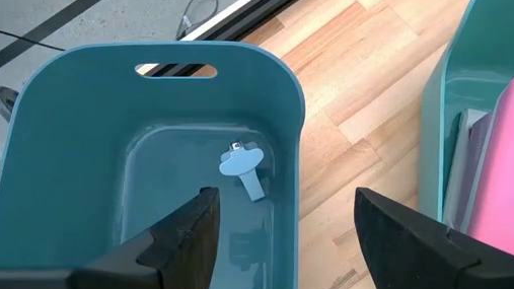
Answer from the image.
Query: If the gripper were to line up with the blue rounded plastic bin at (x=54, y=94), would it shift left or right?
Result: left
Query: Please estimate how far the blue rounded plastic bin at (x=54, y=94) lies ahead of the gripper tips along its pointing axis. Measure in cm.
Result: 12.8cm
